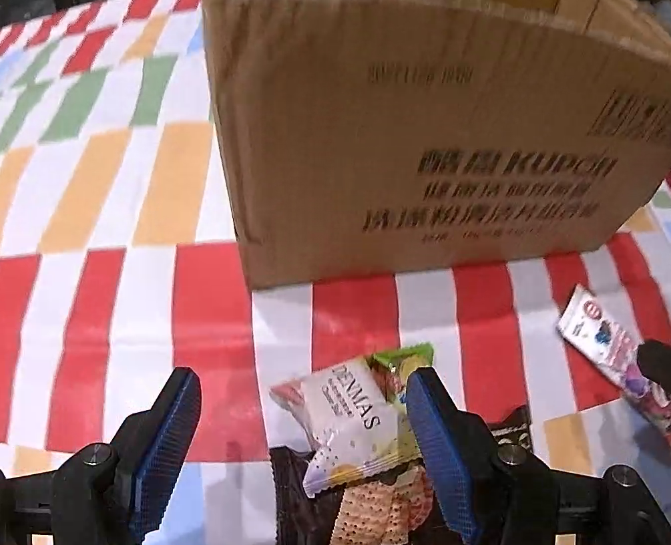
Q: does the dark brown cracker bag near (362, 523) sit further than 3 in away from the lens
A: yes
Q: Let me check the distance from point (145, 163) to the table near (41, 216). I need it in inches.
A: 3.2
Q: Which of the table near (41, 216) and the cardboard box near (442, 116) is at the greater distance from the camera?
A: table
